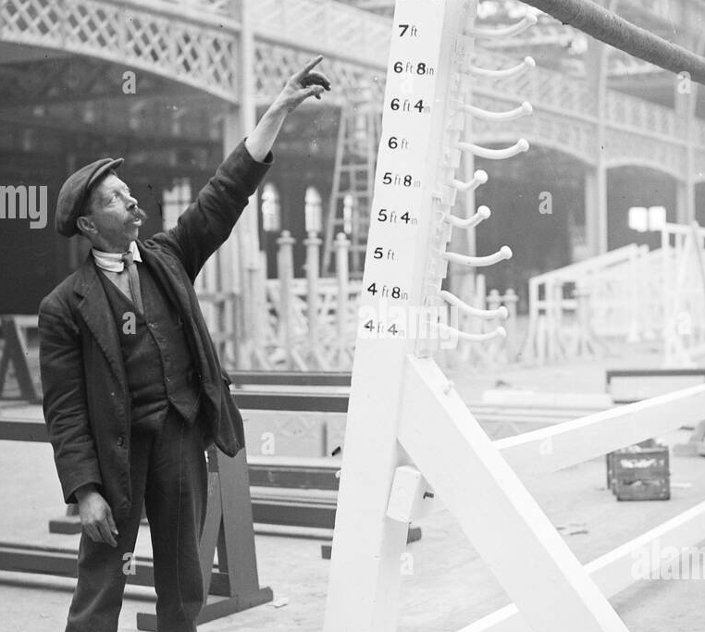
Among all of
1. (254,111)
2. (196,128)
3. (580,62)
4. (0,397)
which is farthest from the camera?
(580,62)

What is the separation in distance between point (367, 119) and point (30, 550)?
1618cm

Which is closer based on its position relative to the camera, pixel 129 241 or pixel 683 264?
pixel 129 241

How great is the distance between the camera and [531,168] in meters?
29.9

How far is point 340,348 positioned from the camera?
55.4ft

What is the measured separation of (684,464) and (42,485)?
4748 mm

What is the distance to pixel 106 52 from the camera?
1551 cm

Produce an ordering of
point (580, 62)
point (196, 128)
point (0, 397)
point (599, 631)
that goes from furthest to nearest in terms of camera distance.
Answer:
point (580, 62)
point (196, 128)
point (0, 397)
point (599, 631)

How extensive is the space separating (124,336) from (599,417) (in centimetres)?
177

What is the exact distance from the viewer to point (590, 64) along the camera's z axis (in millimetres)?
28479

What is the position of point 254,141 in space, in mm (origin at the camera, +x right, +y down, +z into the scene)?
(-273, -490, 3645)

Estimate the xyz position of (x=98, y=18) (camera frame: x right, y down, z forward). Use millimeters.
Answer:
(-2991, -3500, 15474)

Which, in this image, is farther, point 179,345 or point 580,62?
point 580,62

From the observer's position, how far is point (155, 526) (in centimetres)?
359

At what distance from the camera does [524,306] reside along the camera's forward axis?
1250 inches

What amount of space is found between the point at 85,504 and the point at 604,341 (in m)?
20.7

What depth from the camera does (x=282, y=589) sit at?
590cm

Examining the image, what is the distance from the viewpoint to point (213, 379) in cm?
360

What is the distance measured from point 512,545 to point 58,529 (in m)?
4.32

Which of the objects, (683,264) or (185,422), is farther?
(683,264)

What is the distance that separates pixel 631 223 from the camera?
63.8ft

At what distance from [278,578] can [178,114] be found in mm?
17418

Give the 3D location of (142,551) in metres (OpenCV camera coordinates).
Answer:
(-1.08, 1.21, 6.58)
